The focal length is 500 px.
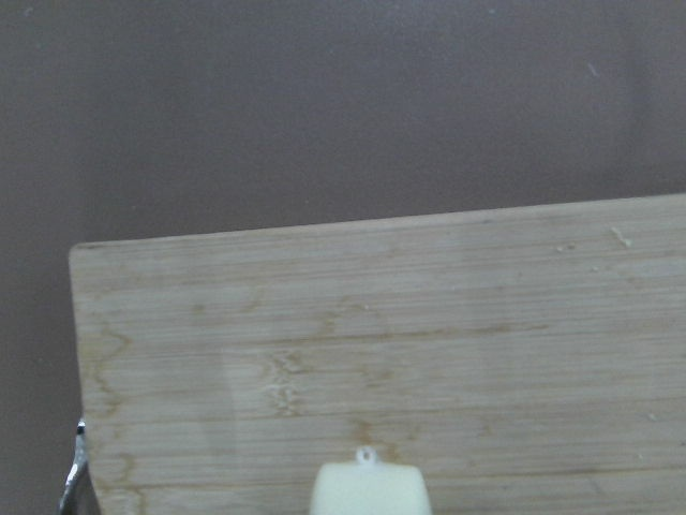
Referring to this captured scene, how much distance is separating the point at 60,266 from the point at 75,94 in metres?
0.067

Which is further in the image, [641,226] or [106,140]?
[106,140]

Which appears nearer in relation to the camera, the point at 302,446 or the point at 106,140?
the point at 302,446

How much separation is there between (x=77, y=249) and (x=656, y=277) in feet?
0.634

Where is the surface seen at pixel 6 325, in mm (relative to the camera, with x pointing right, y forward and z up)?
(-133, 195, -28)

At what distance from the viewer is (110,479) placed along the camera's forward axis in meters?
0.172

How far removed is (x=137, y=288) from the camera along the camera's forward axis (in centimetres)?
17.1

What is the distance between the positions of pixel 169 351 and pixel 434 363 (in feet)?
0.294

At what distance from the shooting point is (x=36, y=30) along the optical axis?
19.2 cm

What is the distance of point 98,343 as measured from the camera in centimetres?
17.2

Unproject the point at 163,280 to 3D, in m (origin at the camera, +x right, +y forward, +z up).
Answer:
(-0.062, 0.170, -0.008)

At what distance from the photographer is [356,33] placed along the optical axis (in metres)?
0.182

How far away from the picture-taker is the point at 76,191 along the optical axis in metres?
0.192

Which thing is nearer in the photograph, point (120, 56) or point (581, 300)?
point (581, 300)

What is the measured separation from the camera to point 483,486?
6.39 inches

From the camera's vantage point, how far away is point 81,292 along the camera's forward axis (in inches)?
6.80

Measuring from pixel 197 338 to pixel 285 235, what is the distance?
0.152 feet

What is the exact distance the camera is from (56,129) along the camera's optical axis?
7.57 inches

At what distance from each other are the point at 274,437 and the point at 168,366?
0.044 meters

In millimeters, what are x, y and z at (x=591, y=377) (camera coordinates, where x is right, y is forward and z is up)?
(79, 159, -39)
